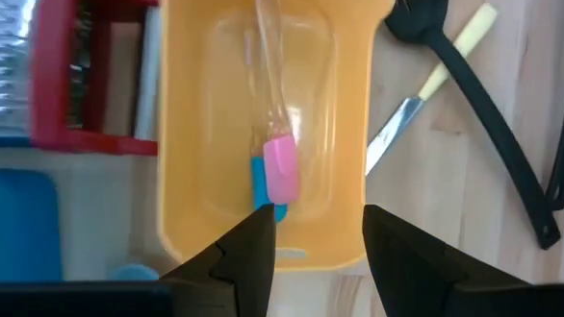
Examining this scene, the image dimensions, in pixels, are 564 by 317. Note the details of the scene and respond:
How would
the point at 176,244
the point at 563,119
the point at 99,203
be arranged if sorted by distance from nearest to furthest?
the point at 176,244, the point at 99,203, the point at 563,119

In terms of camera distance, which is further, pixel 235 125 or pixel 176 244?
pixel 235 125

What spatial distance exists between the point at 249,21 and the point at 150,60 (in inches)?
3.60

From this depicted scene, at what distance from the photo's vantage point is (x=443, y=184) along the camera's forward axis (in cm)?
29.6

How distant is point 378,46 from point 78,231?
0.989ft

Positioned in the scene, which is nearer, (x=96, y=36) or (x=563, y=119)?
(x=96, y=36)

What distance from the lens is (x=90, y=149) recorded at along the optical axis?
19.2 cm

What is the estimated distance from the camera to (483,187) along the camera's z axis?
0.301 metres

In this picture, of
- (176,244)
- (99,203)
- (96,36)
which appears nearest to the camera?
(176,244)

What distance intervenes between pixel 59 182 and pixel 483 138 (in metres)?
0.381

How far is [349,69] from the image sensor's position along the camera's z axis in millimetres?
265

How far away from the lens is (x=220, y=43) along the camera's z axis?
0.840 ft

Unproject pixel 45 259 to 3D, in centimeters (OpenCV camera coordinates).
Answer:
(-17.7, 7.6, 23.5)

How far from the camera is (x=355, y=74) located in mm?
257

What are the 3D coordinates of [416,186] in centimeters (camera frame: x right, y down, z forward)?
(12.8, 2.7, 29.2)

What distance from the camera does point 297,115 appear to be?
0.888ft

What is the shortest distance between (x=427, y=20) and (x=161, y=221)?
27.4cm

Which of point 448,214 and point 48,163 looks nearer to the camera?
point 48,163

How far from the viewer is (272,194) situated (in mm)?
256

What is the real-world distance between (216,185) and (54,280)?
0.143 metres

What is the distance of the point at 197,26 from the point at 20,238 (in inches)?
7.25

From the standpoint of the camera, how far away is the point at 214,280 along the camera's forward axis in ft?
0.192

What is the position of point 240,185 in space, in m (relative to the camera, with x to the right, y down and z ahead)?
(-0.035, 0.023, 0.265)
